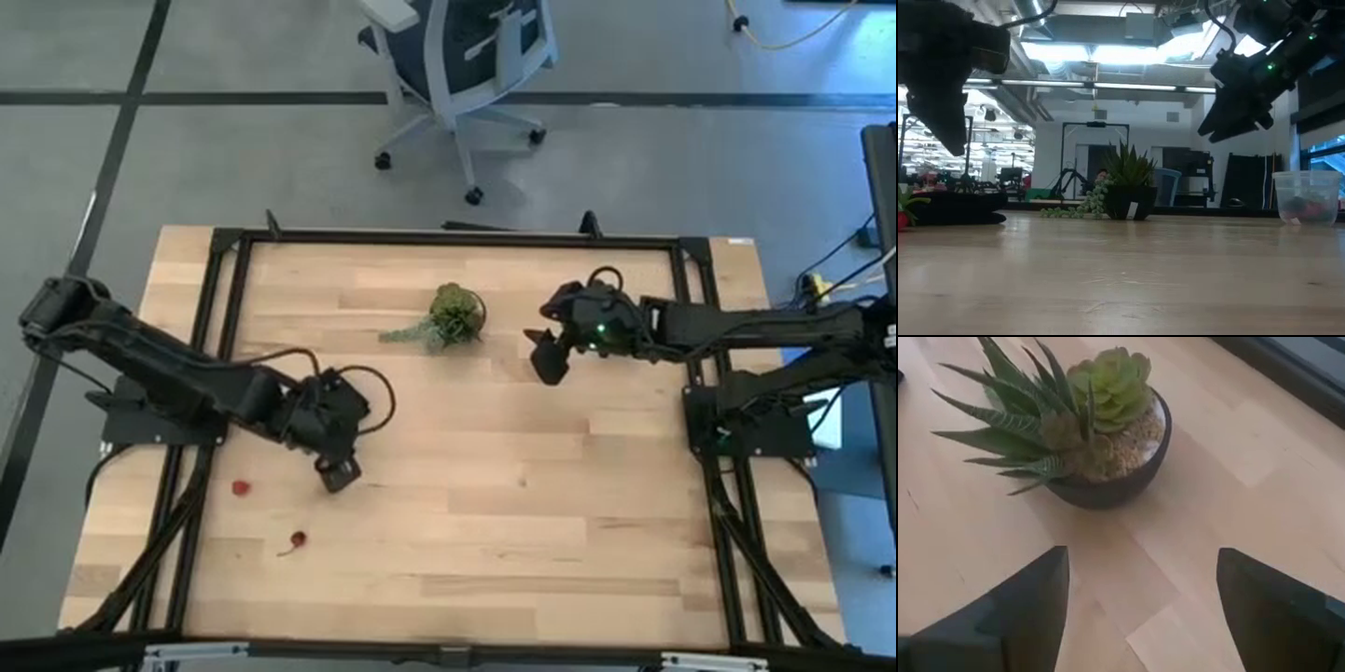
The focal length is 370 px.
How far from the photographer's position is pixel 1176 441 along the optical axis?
0.302 meters

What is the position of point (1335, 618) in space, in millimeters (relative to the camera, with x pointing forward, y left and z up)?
(67, -39, -21)

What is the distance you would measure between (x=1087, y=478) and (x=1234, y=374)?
200 millimetres

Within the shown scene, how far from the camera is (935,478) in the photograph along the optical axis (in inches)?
11.63

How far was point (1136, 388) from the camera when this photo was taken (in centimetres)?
23.0

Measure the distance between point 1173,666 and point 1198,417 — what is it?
200 millimetres

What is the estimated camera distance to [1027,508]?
27.6 centimetres

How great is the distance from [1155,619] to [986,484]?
0.169 metres

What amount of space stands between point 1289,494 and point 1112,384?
0.494ft

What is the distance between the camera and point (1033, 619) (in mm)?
76

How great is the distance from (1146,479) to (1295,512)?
0.110 metres

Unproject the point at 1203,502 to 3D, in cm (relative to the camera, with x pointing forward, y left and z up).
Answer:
(27.1, -6.0, 0.2)

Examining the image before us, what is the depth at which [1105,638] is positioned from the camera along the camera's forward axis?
0.734 ft

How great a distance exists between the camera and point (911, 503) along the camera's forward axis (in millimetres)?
284

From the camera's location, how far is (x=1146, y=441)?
231mm

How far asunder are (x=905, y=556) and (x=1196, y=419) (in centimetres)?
25.3

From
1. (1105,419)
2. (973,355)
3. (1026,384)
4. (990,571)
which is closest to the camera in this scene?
(1026,384)

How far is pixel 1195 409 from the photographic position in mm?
318

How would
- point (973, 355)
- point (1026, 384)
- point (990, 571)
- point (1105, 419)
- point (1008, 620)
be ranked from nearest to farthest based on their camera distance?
1. point (1008, 620)
2. point (1026, 384)
3. point (1105, 419)
4. point (990, 571)
5. point (973, 355)

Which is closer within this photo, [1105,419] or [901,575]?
[1105,419]

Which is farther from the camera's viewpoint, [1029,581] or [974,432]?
[974,432]

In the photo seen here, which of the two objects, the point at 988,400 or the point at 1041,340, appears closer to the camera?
the point at 988,400

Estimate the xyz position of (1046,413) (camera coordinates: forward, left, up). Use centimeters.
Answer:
(19.0, 3.9, 4.8)
